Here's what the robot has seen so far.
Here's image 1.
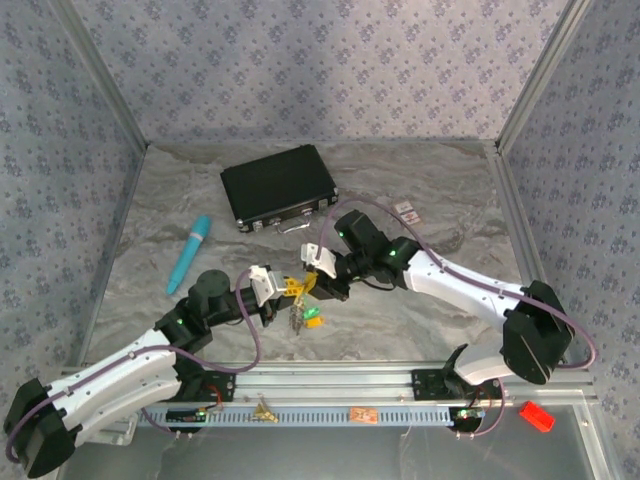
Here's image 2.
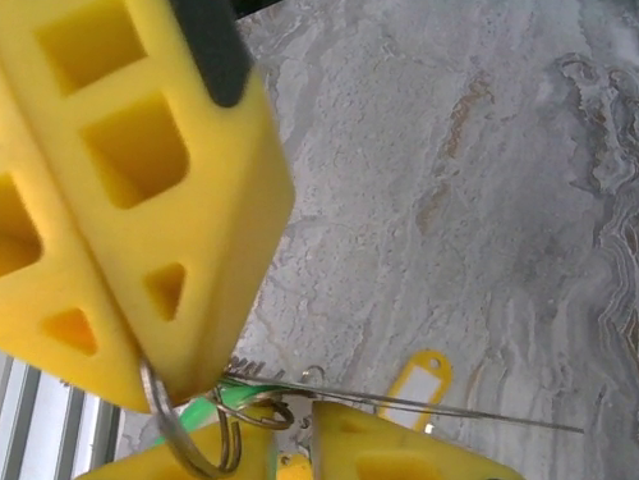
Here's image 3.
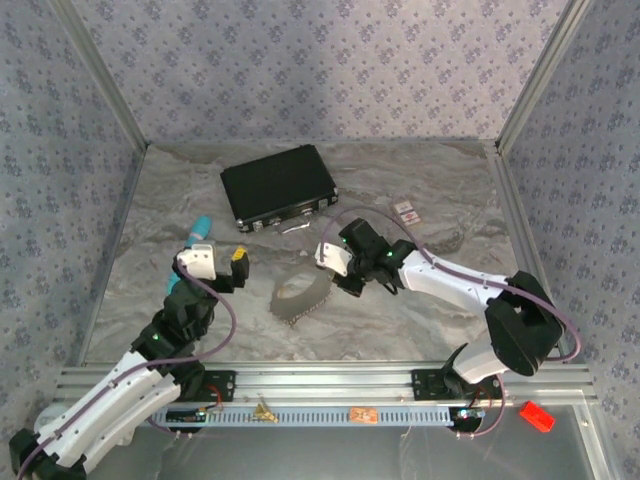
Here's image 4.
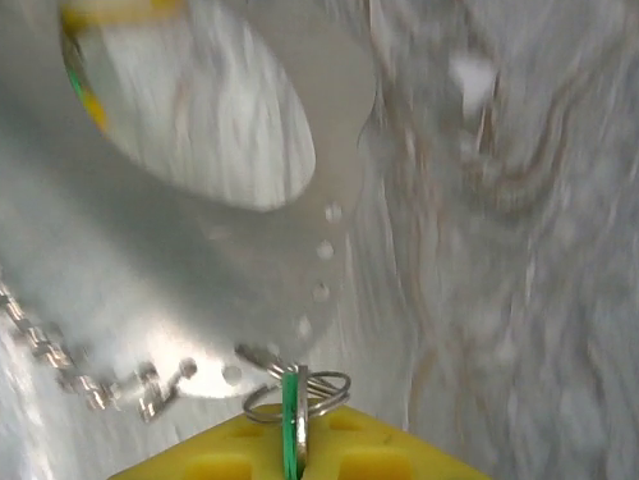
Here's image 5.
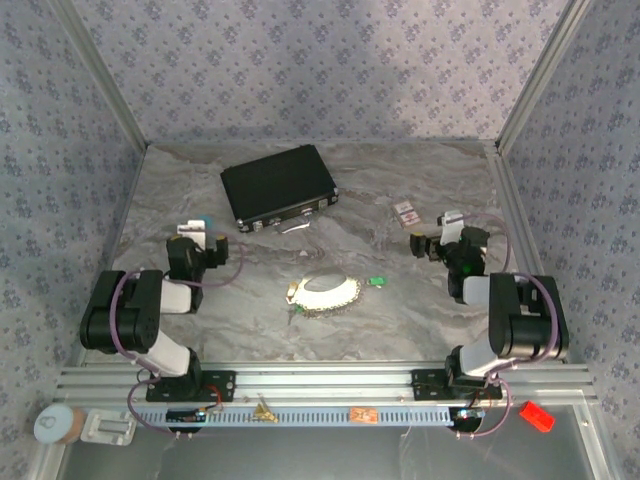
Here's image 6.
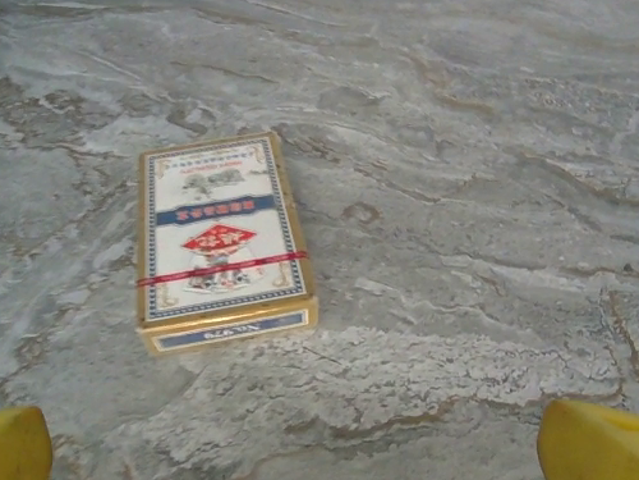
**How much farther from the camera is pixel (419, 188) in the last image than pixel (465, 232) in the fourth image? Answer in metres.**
0.030 m

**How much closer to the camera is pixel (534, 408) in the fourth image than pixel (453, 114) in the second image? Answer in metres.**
0.132 m

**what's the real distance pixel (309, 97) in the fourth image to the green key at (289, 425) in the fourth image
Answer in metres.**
0.138 m

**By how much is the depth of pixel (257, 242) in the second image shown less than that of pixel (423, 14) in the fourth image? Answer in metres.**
0.135 m

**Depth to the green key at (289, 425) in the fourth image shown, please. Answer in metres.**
0.073 m

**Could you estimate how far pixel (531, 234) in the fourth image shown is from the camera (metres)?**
0.193 m

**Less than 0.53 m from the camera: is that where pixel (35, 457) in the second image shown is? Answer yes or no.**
yes

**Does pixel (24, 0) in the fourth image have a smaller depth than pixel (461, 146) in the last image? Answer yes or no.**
yes

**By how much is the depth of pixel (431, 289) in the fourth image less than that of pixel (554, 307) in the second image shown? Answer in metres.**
0.075 m

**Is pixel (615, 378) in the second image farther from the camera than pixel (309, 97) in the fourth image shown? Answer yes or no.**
yes

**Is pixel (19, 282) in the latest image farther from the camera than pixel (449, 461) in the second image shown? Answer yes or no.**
yes

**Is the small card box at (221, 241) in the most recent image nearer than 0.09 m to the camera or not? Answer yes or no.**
no

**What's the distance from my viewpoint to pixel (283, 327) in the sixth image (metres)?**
0.172 m

